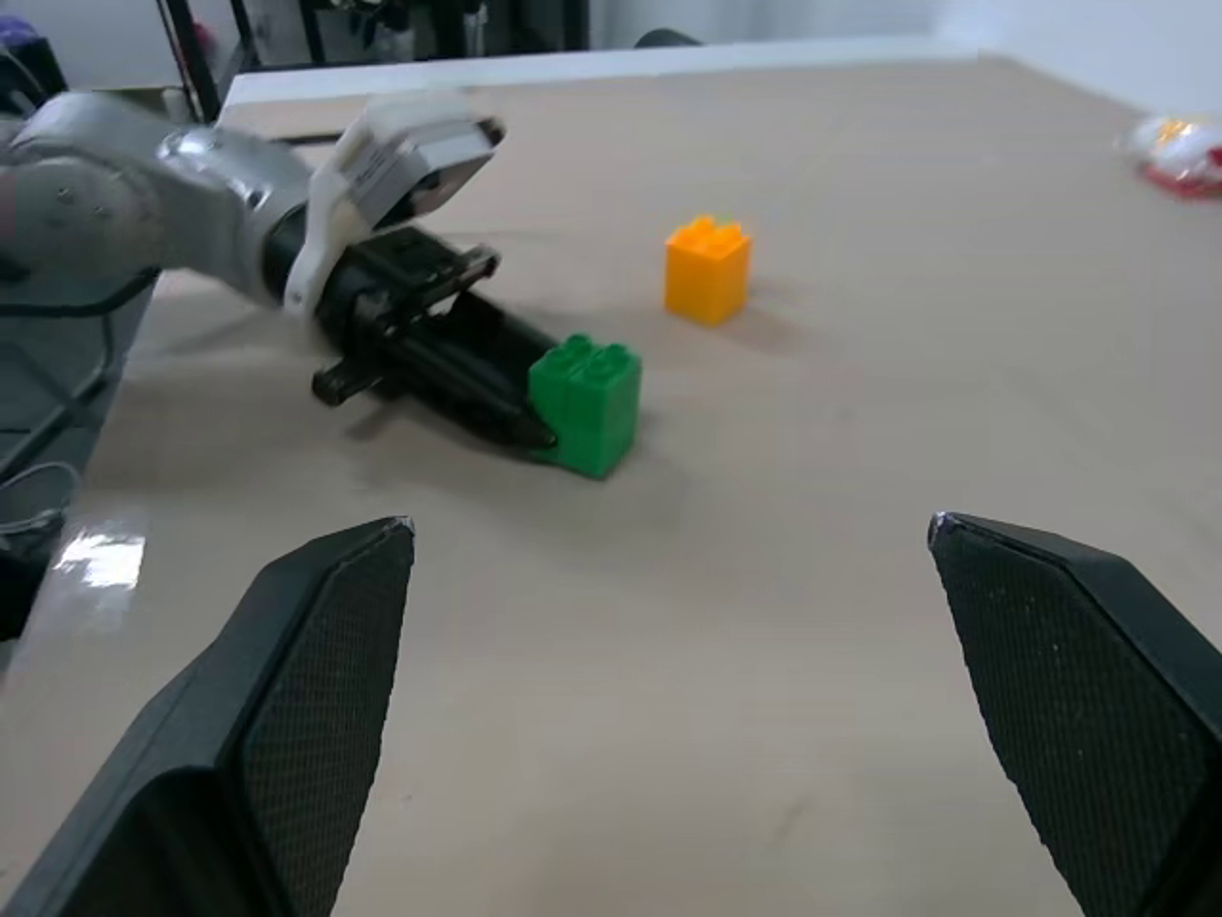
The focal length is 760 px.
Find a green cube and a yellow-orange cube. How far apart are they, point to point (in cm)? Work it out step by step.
Green cube: at (587, 405), depth ≈ 27.3 cm
Yellow-orange cube: at (707, 268), depth ≈ 36.0 cm
Offset across the image ≈ 9.1 cm
Depth offset = 36.0 - 27.3 = 8.7 cm
Total distance = √(offset across the image² + depth offset²) = √(9.1² + 8.7²) = 12.6 cm
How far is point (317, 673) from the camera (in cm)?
7.0
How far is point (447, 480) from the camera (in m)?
0.283
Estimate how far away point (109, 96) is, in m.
0.311
